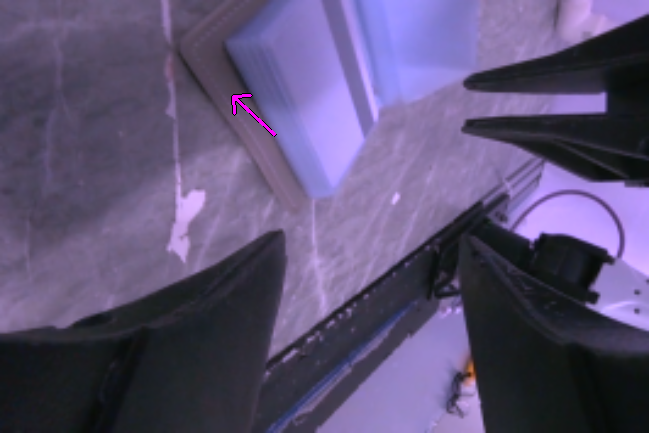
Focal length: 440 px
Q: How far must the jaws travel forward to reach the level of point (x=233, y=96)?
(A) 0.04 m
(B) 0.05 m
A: (B) 0.05 m
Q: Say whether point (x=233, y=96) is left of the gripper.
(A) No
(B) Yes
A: (B) Yes
